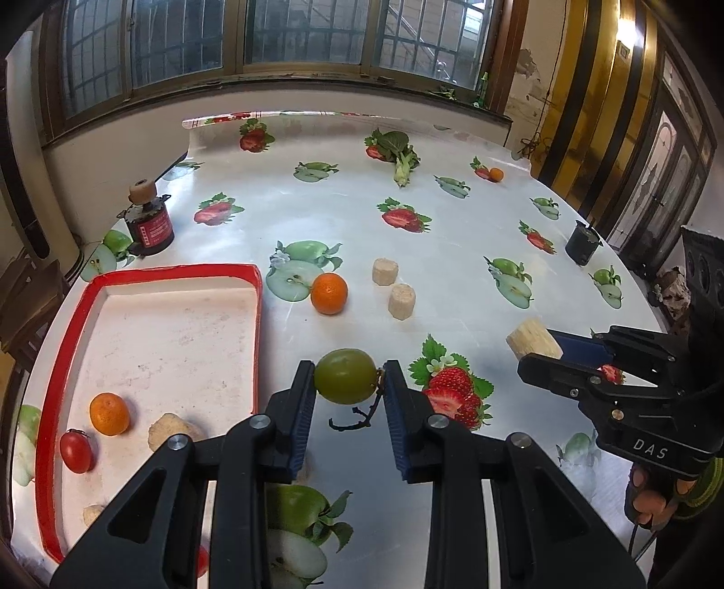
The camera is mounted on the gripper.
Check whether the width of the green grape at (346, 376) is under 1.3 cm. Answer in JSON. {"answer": false}
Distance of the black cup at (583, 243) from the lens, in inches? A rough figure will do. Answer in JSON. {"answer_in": 14}
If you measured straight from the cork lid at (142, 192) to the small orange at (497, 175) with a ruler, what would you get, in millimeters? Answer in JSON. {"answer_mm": 692}
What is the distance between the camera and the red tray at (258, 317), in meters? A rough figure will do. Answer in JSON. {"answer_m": 0.21}
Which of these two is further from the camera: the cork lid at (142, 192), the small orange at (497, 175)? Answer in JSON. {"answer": "small orange"}
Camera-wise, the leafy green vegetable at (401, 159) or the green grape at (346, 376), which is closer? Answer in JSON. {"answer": "green grape"}
